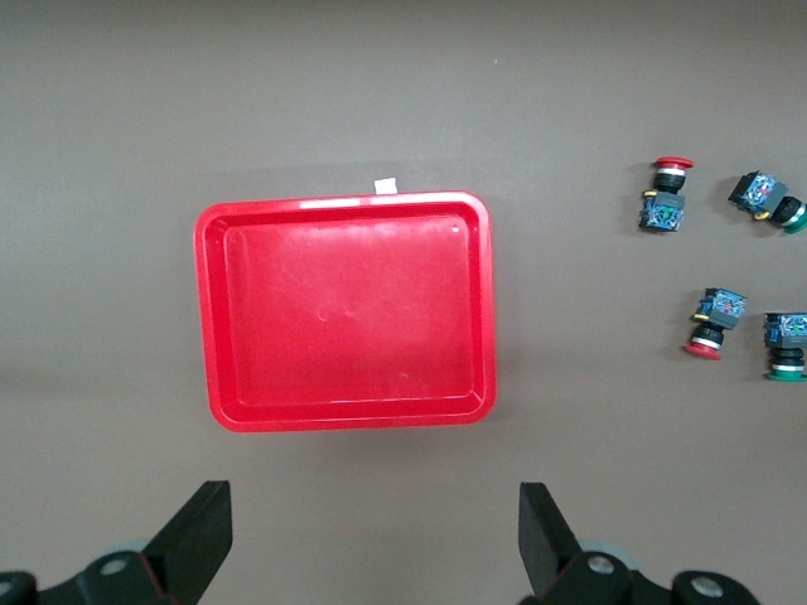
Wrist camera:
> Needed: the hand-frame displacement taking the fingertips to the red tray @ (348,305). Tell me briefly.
Roughly 60mm left, 29mm up and 416mm forward.
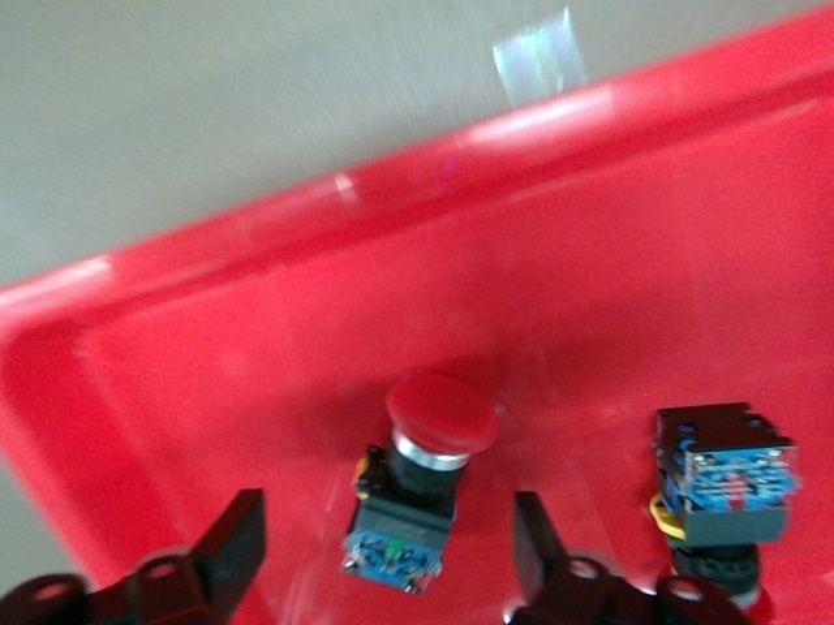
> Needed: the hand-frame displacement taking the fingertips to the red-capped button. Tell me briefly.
Roughly 16mm right, 32mm up and 3mm forward.
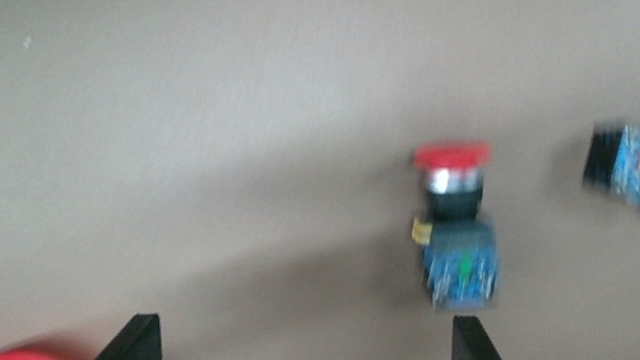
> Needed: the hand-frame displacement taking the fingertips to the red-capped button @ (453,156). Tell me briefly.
Roughly 68mm right, 46mm up and 92mm forward.
